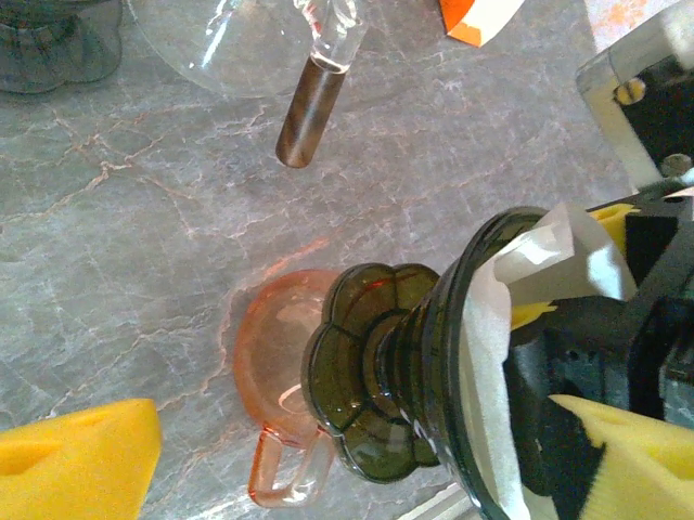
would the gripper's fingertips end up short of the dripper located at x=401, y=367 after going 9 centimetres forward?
No

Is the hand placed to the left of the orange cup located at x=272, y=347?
No

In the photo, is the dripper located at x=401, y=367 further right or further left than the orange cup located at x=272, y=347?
right

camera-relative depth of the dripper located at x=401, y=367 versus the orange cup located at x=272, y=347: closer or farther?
closer

